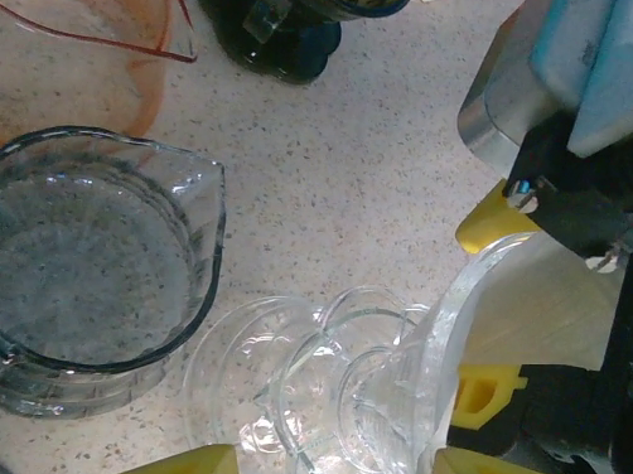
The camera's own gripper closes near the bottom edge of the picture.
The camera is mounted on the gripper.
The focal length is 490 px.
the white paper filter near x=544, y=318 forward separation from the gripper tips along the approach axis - 54 mm
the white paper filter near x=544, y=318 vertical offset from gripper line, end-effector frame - 4 mm up
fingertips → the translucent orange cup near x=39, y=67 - 244 mm
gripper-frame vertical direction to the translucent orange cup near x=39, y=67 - up
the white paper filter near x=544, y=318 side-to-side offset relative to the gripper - 59 mm right
